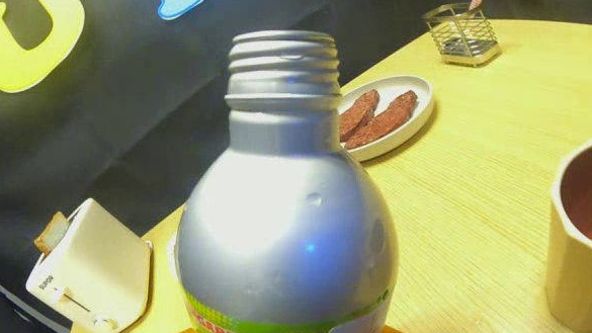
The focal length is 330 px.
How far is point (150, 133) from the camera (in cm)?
64.3
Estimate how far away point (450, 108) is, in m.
0.409
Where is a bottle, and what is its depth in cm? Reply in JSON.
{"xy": [286, 238], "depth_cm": 7.3}
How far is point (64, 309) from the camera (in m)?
0.334
